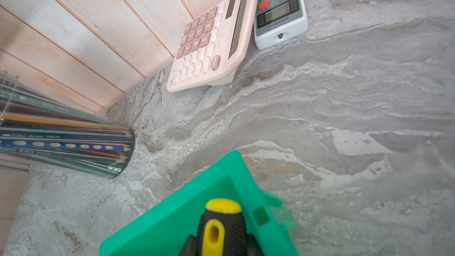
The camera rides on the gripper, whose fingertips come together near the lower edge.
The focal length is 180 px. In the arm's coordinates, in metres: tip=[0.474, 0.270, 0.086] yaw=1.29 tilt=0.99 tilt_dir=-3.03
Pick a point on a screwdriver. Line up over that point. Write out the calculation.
Screwdriver: at (222, 245)
Where the gripper would land: (223, 245)
Error right in the picture ≈ 0.010 m
Error up in the picture ≈ 0.002 m
Picture right, in the arm's axes = (cos(yaw), sin(yaw)) = (cos(1.29), sin(1.29)) = (0.277, 0.961)
Picture up, in the arm's axes = (-sin(yaw), cos(yaw)) = (-0.961, 0.277)
Move = error right × picture right + error up × picture up = 0.010 × (0.277, 0.961) + 0.002 × (-0.961, 0.277) = (0.001, 0.010) m
Goal = tip + move = (0.474, 0.270) + (0.001, 0.010) = (0.475, 0.280) m
Length of the move = √(0.001² + 0.010²) = 0.010 m
Already lined up (within 0.02 m)? 0.010 < 0.02, so yes
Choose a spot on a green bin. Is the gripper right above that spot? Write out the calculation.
Green bin: at (142, 248)
Where the gripper would land: (223, 245)
Error right in the picture ≈ -0.063 m
Error up in the picture ≈ -0.004 m
Picture right, in the arm's axes = (cos(yaw), sin(yaw)) = (cos(1.29), sin(1.29)) = (0.277, 0.961)
Picture up, in the arm's axes = (-sin(yaw), cos(yaw)) = (-0.961, 0.277)
Move = error right × picture right + error up × picture up = -0.063 × (0.277, 0.961) + (-0.004) × (-0.961, 0.277) = (-0.014, -0.062) m
Goal = tip + move = (0.474, 0.270) + (-0.014, -0.062) = (0.460, 0.208) m
Length of the move = √((-0.014)² + (-0.062)²) = 0.064 m
Lined up (within 0.02 m)? 0.064 ≥ 0.02, so no
